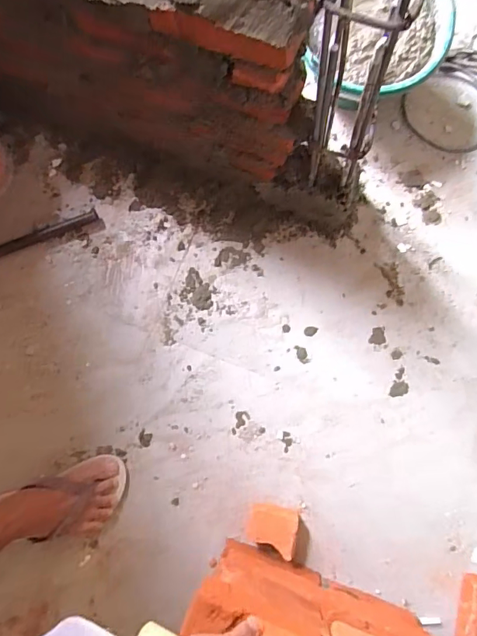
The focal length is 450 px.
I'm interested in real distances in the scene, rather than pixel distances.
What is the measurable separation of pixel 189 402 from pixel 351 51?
2.153 ft

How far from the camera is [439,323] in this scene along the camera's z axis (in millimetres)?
769

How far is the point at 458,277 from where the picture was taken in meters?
0.771

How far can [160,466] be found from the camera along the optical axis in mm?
804

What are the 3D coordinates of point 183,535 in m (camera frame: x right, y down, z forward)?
(-0.086, 0.351, 0.788)

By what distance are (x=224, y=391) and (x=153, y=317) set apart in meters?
0.183

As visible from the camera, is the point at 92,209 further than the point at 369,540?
Yes

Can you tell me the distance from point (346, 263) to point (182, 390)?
0.369 meters

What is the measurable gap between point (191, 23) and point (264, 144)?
0.230 metres

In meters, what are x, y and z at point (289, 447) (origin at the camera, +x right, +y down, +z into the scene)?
(0.090, 0.215, 0.783)

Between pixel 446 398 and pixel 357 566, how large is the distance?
306 mm

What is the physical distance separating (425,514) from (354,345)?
29.1 centimetres

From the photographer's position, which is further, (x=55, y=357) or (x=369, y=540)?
(x=55, y=357)

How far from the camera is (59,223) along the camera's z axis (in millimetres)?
854

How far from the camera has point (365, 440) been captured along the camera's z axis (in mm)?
769

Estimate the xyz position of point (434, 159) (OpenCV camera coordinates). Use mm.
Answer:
(374, -304, 798)

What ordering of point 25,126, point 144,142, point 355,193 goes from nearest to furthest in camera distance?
point 355,193 → point 144,142 → point 25,126

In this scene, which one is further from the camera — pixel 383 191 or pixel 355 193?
pixel 383 191

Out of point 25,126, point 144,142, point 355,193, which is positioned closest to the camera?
point 355,193

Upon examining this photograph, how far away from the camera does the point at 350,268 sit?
0.800m

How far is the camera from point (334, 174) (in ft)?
2.237

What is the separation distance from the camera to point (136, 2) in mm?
418

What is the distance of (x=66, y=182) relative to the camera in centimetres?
86.0
